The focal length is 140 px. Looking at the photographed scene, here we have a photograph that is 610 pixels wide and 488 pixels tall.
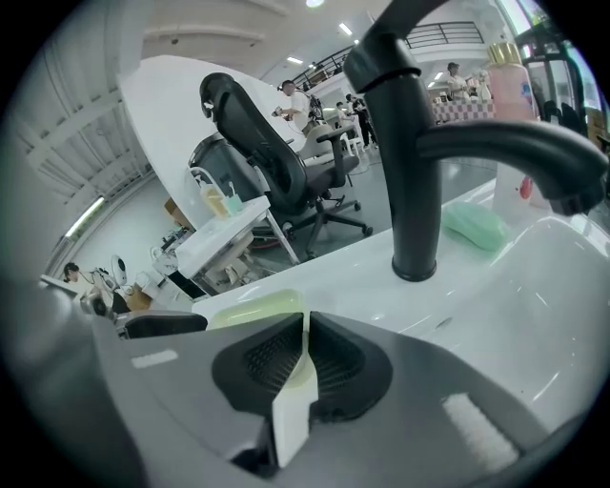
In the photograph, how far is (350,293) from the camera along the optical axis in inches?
5.62

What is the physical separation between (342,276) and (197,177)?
0.932 meters

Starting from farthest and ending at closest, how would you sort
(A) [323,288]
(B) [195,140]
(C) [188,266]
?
(B) [195,140], (C) [188,266], (A) [323,288]

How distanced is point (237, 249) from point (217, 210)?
1.056 ft

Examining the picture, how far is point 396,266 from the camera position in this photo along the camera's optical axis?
0.133 m

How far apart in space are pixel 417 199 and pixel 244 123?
70.6 cm

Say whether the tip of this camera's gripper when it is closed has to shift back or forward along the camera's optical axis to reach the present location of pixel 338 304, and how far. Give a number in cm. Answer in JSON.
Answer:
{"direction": "forward", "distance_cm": 3.3}

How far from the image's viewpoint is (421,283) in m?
0.114

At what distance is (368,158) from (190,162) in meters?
2.975

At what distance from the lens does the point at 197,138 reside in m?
1.031

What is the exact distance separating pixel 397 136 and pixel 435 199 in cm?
5.0

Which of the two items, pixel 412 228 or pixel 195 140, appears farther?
pixel 195 140

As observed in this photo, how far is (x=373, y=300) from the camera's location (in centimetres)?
12.6

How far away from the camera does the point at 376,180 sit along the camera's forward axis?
1551 mm

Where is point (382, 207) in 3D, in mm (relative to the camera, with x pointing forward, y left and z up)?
(1078, -612, 269)

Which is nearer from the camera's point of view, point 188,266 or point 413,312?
point 413,312

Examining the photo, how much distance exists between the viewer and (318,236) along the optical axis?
107.3cm

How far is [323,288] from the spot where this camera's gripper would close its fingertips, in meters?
0.061

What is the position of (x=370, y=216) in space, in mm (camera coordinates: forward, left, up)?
(1042, -480, 180)

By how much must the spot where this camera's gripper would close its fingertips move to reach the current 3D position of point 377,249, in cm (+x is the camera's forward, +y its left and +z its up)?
(5.8, -9.3, 4.2)

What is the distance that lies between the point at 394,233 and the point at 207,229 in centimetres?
99.5

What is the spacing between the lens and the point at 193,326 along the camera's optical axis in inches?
4.95

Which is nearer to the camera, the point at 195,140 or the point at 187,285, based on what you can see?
the point at 195,140

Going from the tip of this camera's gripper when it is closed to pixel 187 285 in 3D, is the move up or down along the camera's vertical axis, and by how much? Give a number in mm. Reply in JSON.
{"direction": "down", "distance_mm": 438}

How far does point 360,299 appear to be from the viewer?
0.435 ft

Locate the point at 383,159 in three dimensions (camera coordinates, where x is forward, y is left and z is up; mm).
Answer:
(86, -53, 56)

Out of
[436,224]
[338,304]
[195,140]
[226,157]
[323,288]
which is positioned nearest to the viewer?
[436,224]
